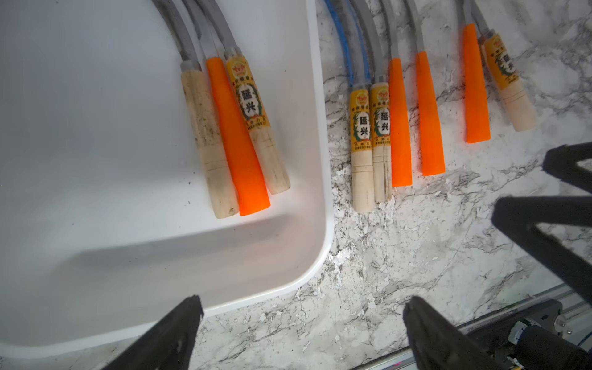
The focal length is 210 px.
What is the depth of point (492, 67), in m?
0.283
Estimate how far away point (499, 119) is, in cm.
31.0
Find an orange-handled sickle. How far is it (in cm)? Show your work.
Pixel: (243, 163)
Endpoints: (222, 138), (247, 132)
Size in pixels = √((247 − 222)² + (138 − 132)²) = 26 px
Real size ≈ 2.4 cm
Depth = focal length × real size / size in pixels = 210 × 2.4 / 26 = 19.4 cm
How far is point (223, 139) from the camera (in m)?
0.193
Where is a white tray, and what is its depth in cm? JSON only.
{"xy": [116, 242], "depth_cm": 19.3}
